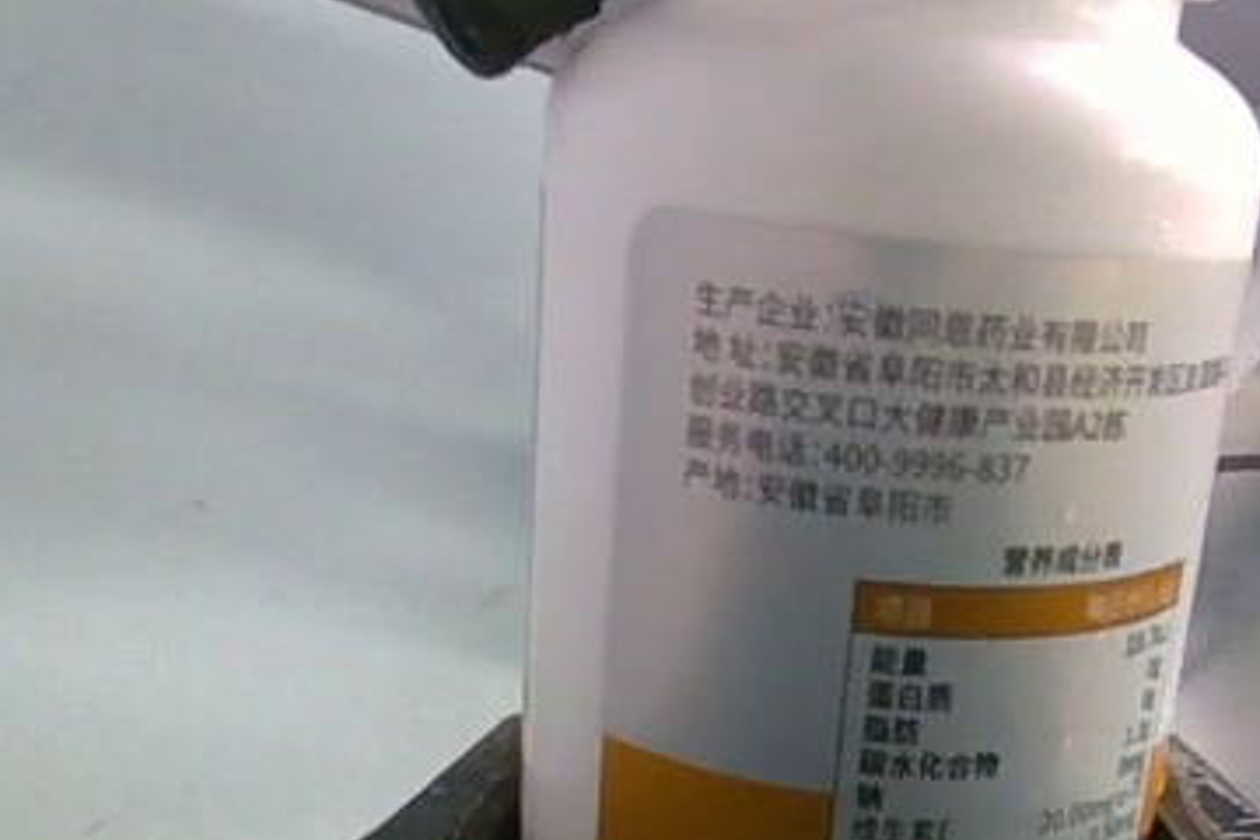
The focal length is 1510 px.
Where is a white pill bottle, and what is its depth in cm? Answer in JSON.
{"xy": [904, 152], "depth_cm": 8.7}
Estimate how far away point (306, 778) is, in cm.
42.8
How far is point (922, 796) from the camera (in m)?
0.098
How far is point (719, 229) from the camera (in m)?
0.091
